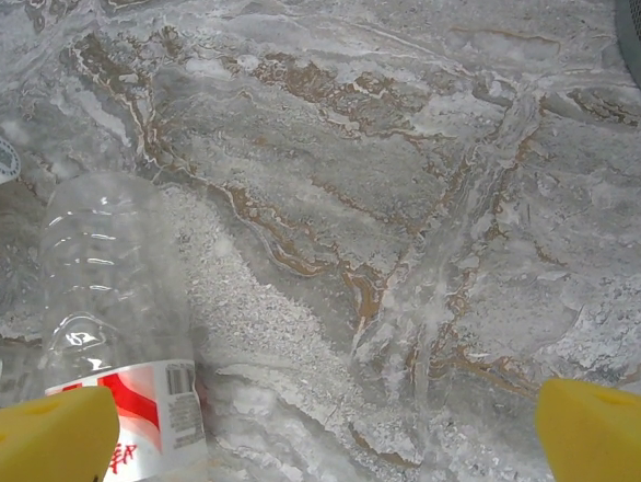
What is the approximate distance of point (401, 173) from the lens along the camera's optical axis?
0.258m

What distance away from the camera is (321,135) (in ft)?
0.904

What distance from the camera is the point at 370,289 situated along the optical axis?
0.243 meters

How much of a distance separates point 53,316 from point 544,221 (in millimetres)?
264

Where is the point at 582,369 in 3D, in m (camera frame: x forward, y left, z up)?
(0.212, -0.132, -0.065)

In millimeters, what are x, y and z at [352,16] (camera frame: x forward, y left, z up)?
(297, -23, 156)

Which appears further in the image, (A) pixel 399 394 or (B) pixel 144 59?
(B) pixel 144 59

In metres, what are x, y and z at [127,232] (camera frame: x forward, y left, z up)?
(0.270, 0.122, 0.005)

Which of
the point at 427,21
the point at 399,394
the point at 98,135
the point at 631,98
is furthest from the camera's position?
the point at 98,135

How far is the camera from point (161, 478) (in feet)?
0.758

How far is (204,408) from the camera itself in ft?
0.791

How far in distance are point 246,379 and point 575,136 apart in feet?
0.773

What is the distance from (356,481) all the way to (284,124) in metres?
0.215

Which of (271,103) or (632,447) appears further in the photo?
(271,103)

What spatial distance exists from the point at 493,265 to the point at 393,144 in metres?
0.094

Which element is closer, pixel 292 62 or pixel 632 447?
pixel 632 447

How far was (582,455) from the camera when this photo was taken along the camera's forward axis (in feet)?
0.259

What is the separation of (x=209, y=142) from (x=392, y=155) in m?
0.123

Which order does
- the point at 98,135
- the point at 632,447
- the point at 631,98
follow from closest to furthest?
the point at 632,447
the point at 631,98
the point at 98,135

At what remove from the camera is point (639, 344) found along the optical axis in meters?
0.211

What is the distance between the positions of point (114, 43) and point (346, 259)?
253 millimetres

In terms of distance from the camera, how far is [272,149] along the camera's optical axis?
0.915 ft

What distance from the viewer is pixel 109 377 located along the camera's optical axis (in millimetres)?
193
